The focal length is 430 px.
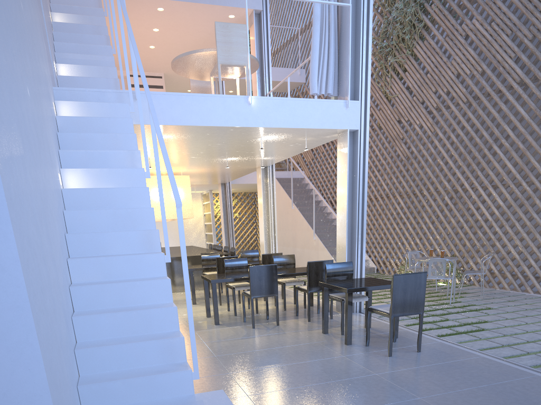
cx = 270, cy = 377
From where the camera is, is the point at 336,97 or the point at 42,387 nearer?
the point at 42,387

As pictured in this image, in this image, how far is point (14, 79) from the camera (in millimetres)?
1110

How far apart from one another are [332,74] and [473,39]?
2018 millimetres

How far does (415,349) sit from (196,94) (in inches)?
75.5

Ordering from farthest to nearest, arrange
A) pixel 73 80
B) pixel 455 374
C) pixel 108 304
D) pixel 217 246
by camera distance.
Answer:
pixel 217 246
pixel 73 80
pixel 455 374
pixel 108 304

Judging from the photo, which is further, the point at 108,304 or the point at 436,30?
the point at 436,30

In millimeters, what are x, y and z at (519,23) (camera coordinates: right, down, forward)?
(1986, -2823, 3465)

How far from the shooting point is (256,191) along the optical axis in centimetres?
819

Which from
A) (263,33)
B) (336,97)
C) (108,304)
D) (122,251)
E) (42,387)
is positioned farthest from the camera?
(263,33)

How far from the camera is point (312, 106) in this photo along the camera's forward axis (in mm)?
2730

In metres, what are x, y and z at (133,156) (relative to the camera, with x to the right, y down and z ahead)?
(-0.66, -1.07, 2.11)

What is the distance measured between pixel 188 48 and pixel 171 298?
15.3 feet

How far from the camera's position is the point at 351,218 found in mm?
3116

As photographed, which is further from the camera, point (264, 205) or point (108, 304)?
point (264, 205)

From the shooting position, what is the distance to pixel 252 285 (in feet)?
9.33

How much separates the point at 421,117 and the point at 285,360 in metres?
3.78

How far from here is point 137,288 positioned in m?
1.66

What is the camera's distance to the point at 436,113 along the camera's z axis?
14.2ft

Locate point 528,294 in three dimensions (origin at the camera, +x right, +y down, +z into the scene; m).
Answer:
(2.23, -0.71, 3.76)

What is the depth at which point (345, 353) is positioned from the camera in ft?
7.57

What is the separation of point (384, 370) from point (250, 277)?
1.20 metres

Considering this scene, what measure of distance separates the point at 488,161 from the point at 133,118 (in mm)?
3207

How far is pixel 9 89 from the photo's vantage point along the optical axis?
1.03 meters
